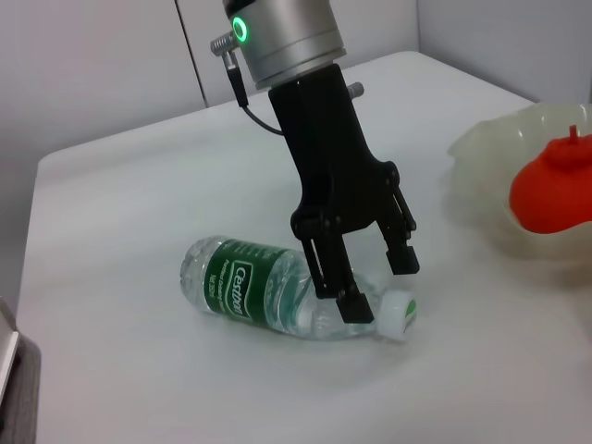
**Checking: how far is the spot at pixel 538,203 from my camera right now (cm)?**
43.6 cm.

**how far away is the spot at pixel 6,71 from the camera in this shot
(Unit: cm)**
76.6 cm.

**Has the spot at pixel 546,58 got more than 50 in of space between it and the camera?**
No.

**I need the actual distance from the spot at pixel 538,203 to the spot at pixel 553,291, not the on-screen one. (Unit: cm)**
7.0 cm.

